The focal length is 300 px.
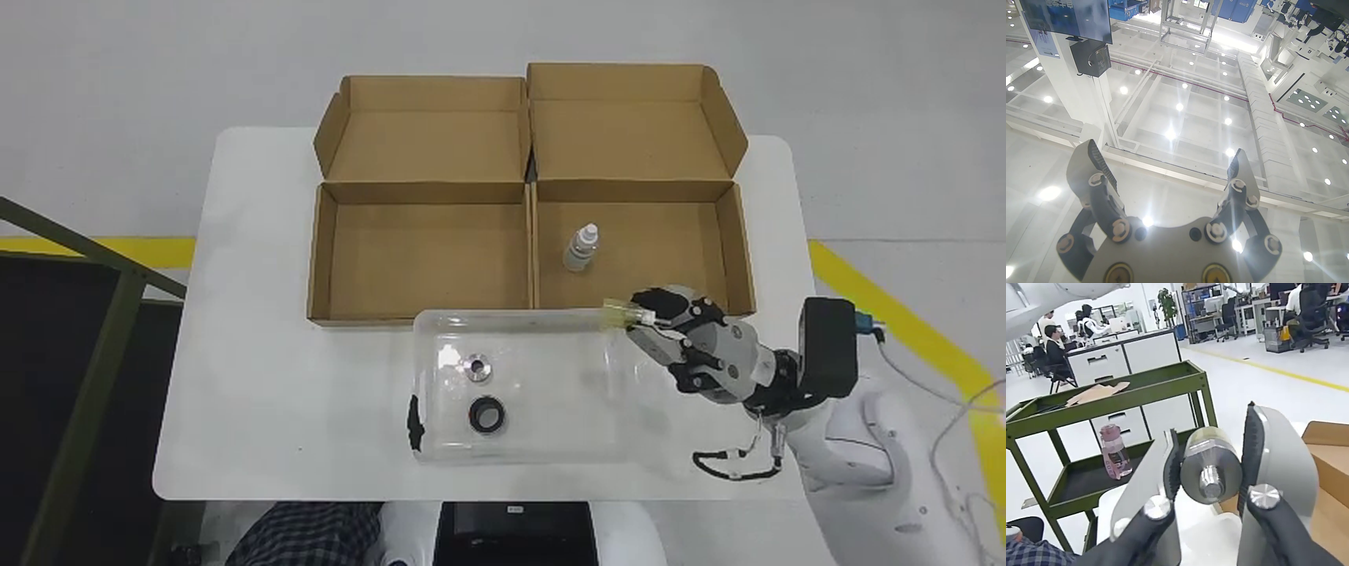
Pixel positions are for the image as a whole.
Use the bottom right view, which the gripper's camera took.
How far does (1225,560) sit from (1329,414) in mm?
1992

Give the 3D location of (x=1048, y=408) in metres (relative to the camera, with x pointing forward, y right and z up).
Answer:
(1.254, -0.521, 0.066)

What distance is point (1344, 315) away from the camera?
159.38 inches

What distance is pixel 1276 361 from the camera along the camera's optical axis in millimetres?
3981

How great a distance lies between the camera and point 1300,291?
13.174 feet

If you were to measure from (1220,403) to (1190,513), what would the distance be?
8.160 feet

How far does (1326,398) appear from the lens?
2384 millimetres

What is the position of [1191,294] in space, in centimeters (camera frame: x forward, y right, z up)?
(612.6, 23.9, 271.3)

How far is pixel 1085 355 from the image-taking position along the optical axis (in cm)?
205.2

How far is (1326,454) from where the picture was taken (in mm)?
541

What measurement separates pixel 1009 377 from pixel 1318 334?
6.188 metres

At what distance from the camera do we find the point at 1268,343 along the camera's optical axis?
4.748 metres

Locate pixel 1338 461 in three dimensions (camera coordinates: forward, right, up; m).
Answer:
(0.515, 0.296, -0.068)

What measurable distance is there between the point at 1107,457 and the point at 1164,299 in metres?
5.528

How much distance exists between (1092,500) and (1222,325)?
232.76 inches

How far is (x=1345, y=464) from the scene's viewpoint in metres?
0.499

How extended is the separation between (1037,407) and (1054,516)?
447 mm

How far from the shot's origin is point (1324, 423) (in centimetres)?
59.5
